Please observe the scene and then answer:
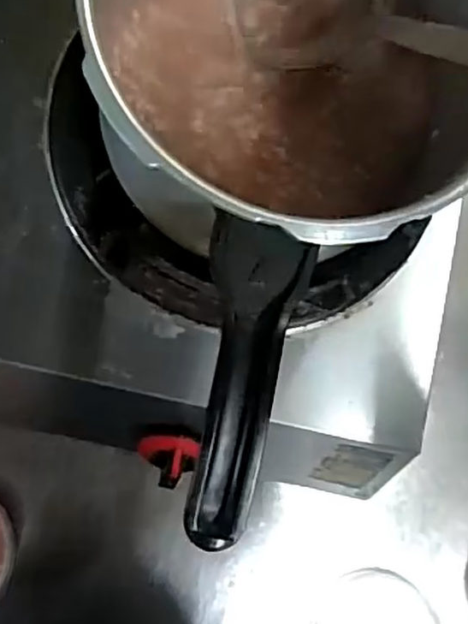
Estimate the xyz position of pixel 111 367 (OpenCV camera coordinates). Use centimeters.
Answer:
(-9.2, 4.1, 47.9)

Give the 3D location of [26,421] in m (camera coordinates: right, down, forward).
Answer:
(-0.185, 0.096, 0.566)

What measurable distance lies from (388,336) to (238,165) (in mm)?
187

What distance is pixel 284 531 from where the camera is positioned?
2.017ft

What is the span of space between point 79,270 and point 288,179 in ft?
0.56

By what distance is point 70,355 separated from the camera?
1.556 feet

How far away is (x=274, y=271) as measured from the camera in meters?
0.31

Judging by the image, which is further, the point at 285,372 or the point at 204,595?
the point at 204,595

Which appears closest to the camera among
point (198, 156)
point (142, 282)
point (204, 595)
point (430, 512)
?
point (198, 156)

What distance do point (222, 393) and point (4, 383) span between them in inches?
12.43

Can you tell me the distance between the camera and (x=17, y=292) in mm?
475

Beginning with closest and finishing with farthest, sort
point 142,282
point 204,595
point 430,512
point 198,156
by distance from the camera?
1. point 198,156
2. point 142,282
3. point 204,595
4. point 430,512

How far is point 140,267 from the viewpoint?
46.0 cm

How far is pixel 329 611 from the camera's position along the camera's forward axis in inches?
23.88

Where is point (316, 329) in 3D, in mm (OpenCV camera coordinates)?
(61, 12, 500)

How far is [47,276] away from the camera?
47.5 cm

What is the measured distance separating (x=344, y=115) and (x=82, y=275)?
21.5 centimetres

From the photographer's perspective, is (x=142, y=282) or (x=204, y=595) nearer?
(x=142, y=282)

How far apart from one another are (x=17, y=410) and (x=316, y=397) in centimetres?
26.0

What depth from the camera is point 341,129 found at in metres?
0.42

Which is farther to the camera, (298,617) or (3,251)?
(298,617)

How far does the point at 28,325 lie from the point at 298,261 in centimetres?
24.6

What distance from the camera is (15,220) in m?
0.47
